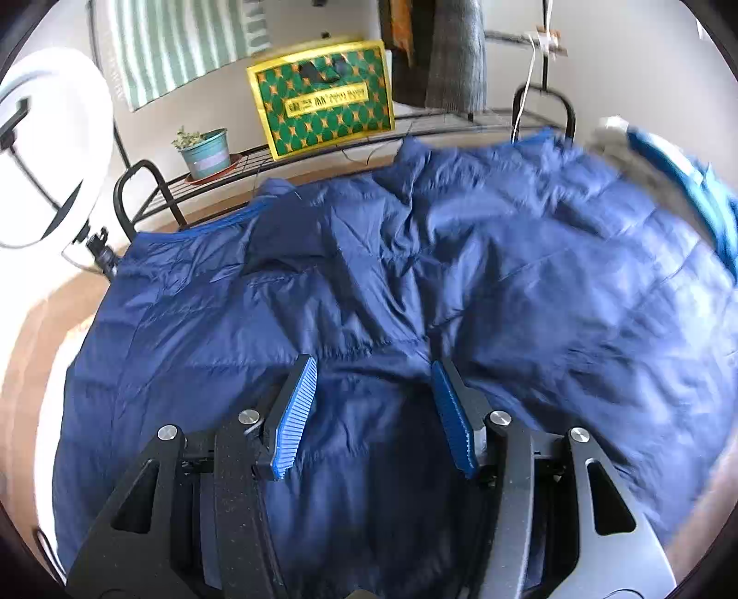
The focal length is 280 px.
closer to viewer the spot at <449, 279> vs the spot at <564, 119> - The spot at <449, 279>.
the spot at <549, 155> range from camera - 0.225 m.
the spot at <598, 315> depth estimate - 0.111 m.
